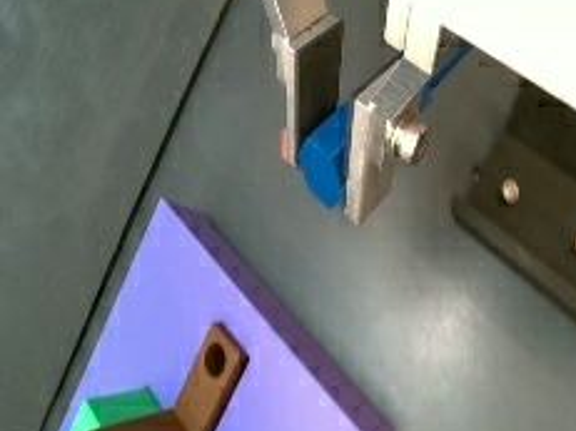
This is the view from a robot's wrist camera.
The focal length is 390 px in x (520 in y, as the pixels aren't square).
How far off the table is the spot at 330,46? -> Its height is 173 mm.
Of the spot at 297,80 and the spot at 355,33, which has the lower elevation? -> It's the spot at 355,33.
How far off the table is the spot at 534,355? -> It's 0 mm up.
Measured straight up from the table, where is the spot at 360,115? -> Its height is 191 mm.
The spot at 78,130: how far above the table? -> It's 60 mm up.
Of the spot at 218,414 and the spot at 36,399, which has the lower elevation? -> It's the spot at 36,399.
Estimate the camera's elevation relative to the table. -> It's 299 mm up.
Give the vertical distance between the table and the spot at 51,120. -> It's 78 mm up.
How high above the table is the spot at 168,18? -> It's 37 mm up.
